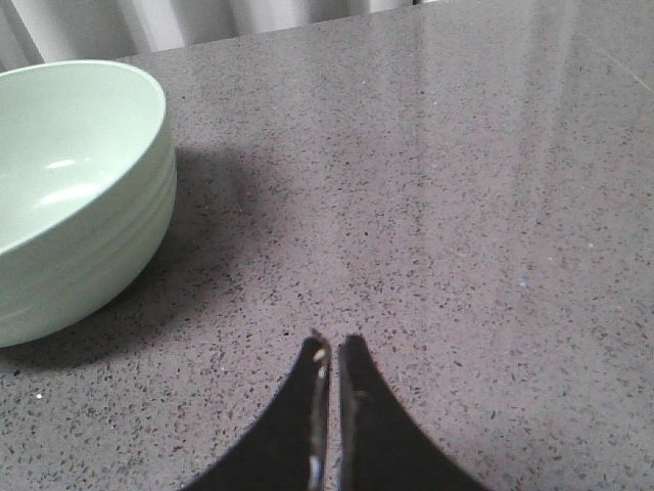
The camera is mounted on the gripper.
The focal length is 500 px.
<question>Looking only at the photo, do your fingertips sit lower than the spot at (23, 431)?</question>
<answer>no</answer>
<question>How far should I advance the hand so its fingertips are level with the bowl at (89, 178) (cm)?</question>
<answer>25.4 cm</answer>
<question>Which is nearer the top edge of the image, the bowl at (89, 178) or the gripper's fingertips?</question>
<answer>the bowl at (89, 178)</answer>
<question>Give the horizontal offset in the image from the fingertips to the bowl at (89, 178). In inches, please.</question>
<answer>left 6.6 in</answer>
